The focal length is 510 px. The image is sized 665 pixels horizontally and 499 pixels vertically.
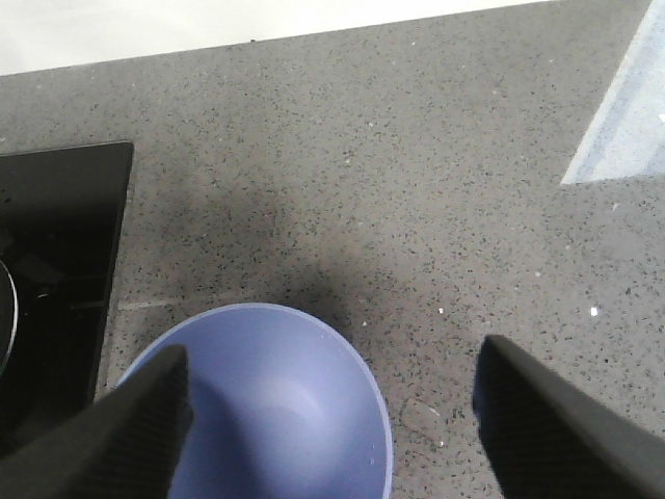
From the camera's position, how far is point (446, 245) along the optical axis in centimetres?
36.7

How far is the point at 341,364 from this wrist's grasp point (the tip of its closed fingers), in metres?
0.167

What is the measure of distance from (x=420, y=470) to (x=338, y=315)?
0.108 m

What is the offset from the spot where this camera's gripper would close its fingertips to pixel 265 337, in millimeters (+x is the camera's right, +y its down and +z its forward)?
(-42, 26, 179)

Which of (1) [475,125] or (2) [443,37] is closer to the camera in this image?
(1) [475,125]

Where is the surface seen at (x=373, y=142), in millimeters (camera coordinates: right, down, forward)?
(30, -79, 417)

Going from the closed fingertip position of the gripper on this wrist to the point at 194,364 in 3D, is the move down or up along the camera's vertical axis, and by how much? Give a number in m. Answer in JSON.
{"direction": "down", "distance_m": 0.040}

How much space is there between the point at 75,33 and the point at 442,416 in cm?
45.8

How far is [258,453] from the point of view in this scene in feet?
1.004

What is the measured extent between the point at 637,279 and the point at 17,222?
0.464 metres

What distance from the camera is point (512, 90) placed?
16.81 inches

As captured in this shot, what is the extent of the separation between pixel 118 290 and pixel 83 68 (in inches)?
9.88

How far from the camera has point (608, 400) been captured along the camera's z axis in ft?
1.007

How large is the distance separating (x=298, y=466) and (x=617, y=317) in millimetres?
221

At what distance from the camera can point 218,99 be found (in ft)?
1.503

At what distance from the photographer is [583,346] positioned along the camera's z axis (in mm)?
323

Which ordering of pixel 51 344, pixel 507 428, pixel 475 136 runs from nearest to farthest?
pixel 507 428 → pixel 51 344 → pixel 475 136

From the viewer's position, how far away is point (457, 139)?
409 mm

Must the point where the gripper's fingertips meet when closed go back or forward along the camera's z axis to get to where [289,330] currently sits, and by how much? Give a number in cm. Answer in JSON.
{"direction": "forward", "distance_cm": 17.1}

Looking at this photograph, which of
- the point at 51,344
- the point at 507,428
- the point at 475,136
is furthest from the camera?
the point at 475,136

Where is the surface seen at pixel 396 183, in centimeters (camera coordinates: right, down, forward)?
(4.7, -4.3, 39.6)

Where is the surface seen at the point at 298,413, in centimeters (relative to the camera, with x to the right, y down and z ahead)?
(-2.3, 10.7, 31.3)

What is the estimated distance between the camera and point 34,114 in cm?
47.5

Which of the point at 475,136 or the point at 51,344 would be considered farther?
the point at 475,136

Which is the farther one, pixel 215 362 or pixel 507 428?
pixel 215 362

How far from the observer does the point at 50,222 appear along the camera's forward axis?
410 mm
